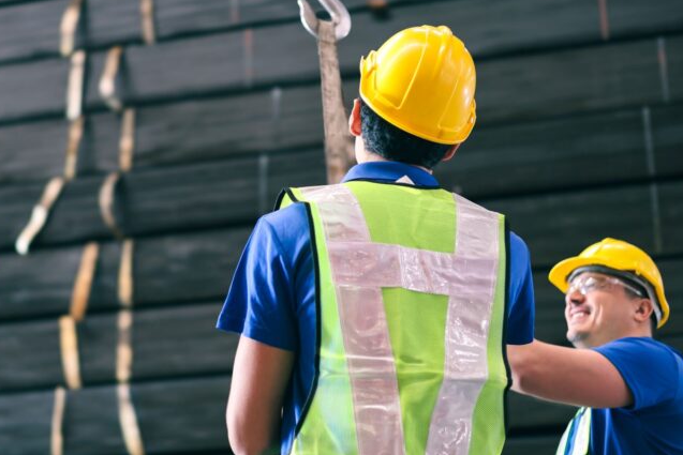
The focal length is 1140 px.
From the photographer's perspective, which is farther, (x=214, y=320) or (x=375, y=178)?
(x=214, y=320)

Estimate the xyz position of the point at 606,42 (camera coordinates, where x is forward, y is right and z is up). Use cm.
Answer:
(589, 134, 94)

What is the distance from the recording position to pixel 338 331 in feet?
5.62

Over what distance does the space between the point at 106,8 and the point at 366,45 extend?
1.63 metres

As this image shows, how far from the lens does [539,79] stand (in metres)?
5.86

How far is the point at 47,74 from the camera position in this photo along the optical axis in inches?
258

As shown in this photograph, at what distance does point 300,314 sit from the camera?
1.75 meters

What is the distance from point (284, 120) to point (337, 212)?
4.37 m

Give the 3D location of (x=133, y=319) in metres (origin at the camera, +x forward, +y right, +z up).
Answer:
(5.93, -1.09, -0.48)

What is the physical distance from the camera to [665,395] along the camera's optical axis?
2432mm

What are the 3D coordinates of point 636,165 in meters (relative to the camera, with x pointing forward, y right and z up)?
(5.61, 1.41, 0.30)

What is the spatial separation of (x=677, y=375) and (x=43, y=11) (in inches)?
203

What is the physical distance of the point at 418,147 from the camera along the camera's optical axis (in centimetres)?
192

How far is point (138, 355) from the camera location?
19.2 feet

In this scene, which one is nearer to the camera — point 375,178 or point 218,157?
point 375,178

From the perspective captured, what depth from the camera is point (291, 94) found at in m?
6.13

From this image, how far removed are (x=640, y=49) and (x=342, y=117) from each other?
152 inches

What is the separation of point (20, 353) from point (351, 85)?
7.45 ft

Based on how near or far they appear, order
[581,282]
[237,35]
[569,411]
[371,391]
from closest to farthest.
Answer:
1. [371,391]
2. [581,282]
3. [569,411]
4. [237,35]

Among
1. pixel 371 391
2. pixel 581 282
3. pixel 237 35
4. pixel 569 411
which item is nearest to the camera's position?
pixel 371 391

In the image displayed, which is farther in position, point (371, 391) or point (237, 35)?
point (237, 35)

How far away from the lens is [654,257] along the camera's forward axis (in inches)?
216

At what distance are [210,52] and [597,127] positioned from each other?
2.14 metres
